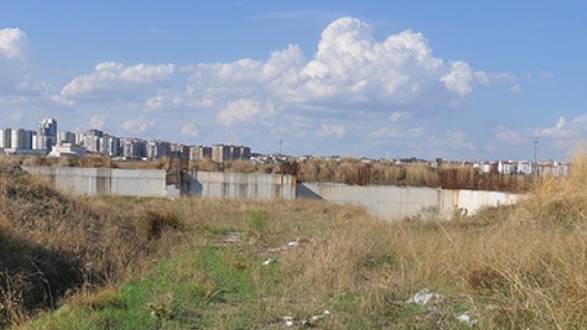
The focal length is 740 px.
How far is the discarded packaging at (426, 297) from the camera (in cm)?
756.6
